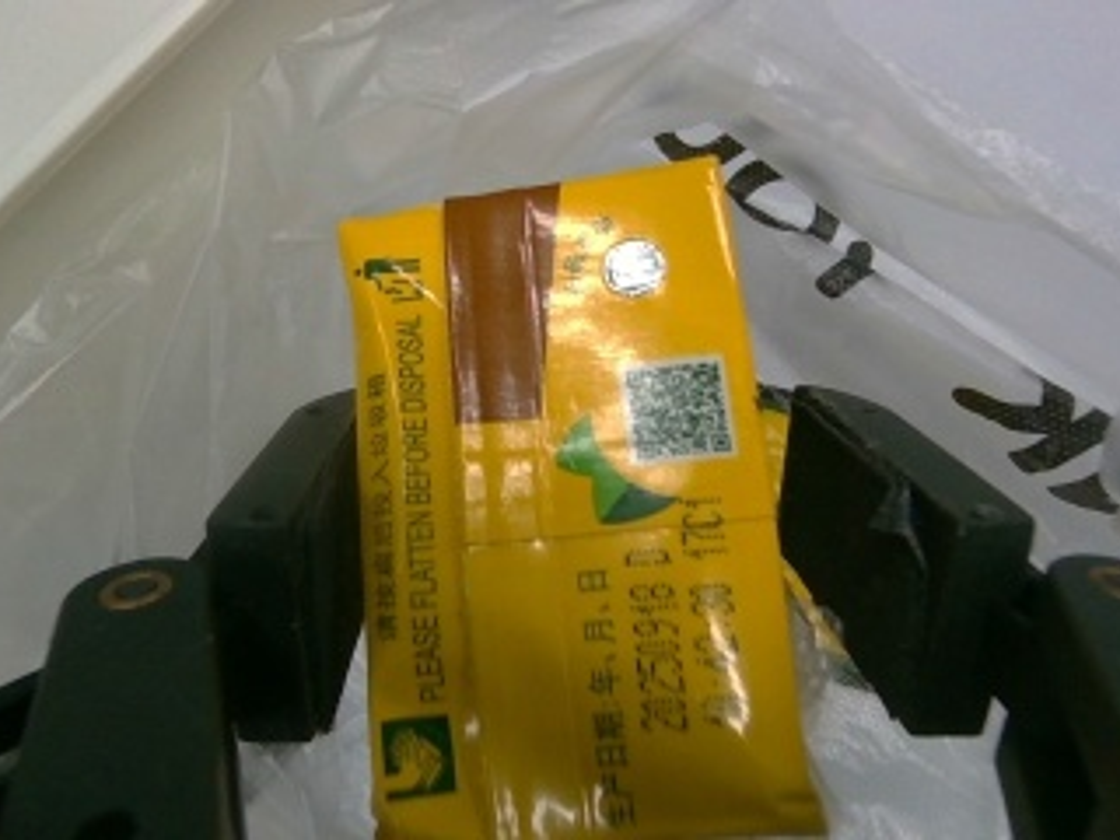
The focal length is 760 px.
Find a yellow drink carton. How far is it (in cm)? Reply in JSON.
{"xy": [572, 526], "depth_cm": 6.9}
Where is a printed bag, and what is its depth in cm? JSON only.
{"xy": [113, 316], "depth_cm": 12.6}
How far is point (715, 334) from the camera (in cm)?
7.2
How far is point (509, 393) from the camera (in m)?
0.07
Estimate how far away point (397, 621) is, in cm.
7.0
